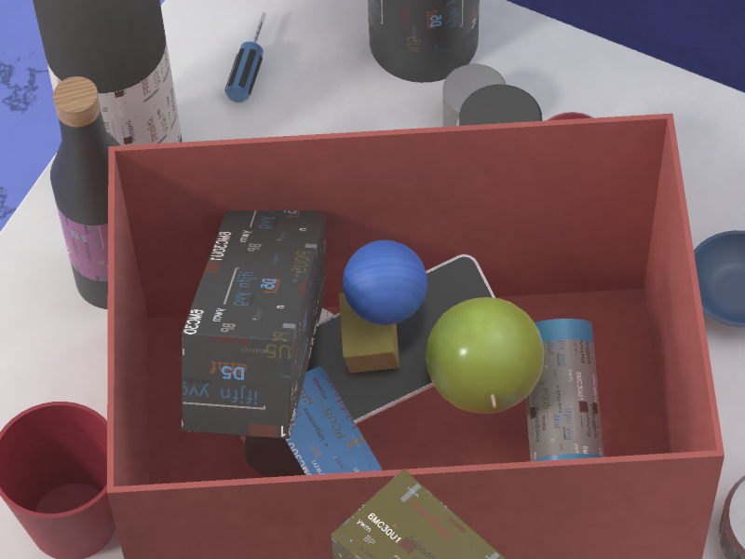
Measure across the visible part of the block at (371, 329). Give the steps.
Actual size ≈ 3.7 cm
Edges: (342, 332), (396, 328)
Apparent size = √((396 - 342)² + (332 - 328)²) = 54 px
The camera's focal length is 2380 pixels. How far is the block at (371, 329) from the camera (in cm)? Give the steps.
Depth = focal length × actual size / apparent size = 2380 × 3.7 / 54 = 163.1 cm
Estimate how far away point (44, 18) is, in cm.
165.2
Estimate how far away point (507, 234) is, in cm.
170.9
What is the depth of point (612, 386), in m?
1.739
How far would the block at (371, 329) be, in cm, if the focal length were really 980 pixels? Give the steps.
Depth = focal length × actual size / apparent size = 980 × 3.7 / 54 = 67.1 cm
